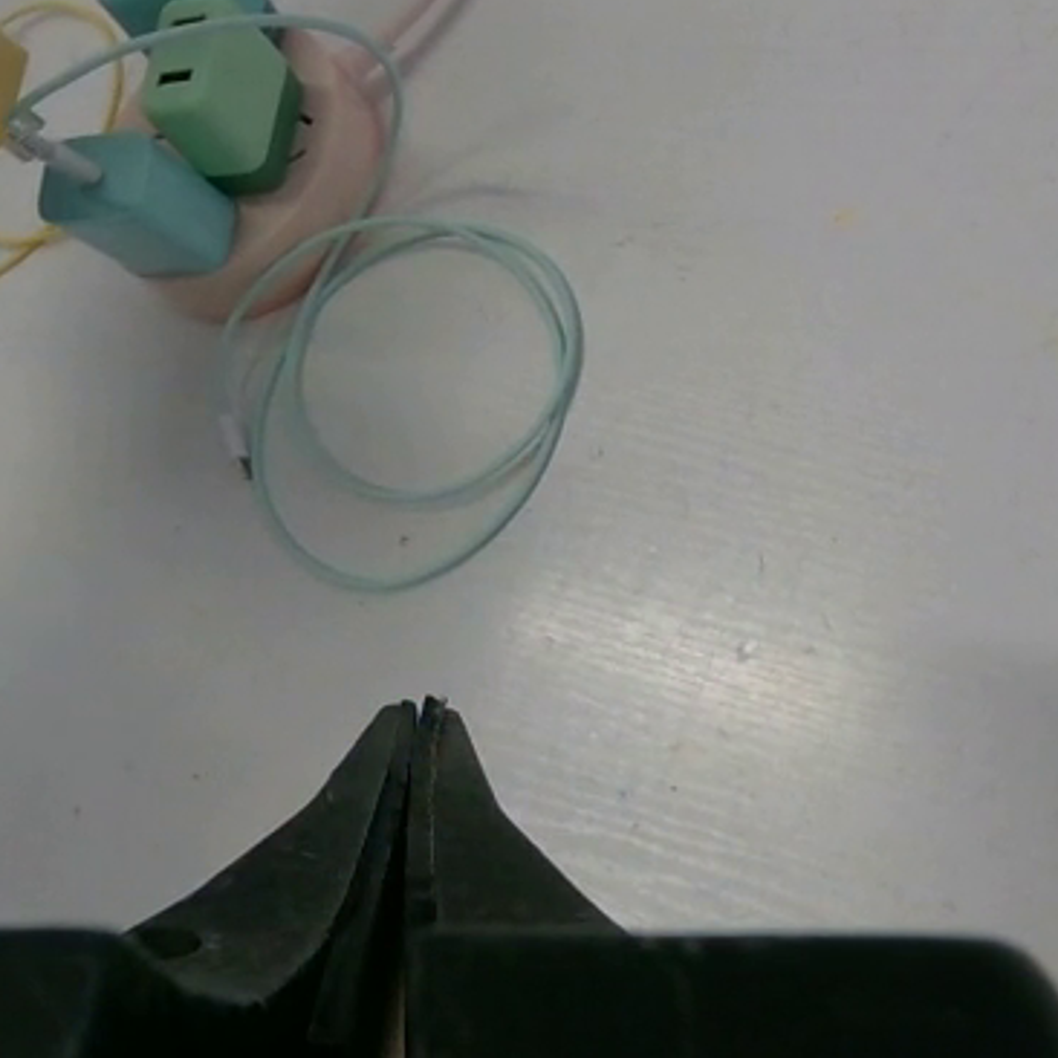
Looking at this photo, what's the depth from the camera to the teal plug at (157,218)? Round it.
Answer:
The depth is 34cm.
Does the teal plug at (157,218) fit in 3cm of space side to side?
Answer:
Nope
